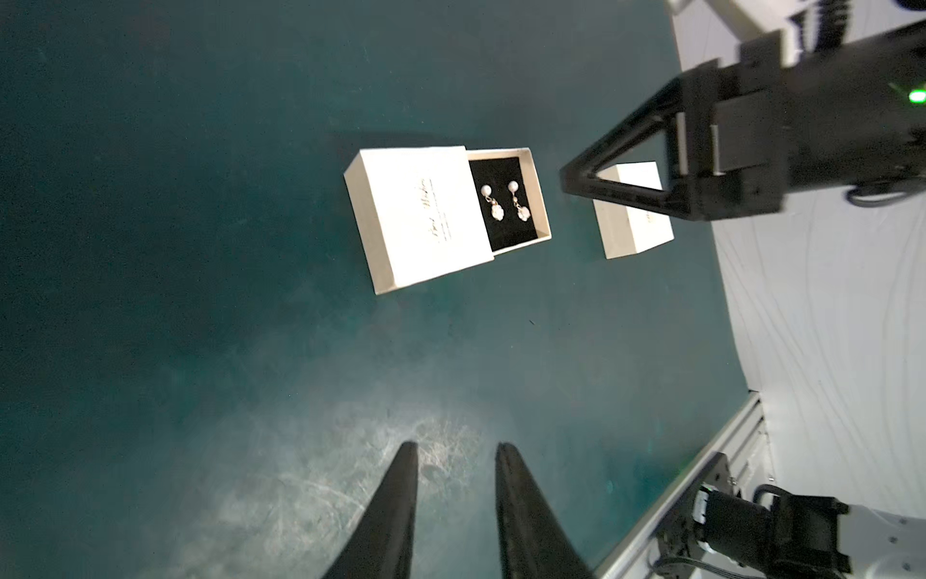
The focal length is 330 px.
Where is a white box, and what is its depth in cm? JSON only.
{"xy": [416, 198], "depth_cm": 20.0}
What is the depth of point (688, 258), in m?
0.482
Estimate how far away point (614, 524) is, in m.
0.321
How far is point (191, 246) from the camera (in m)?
0.163
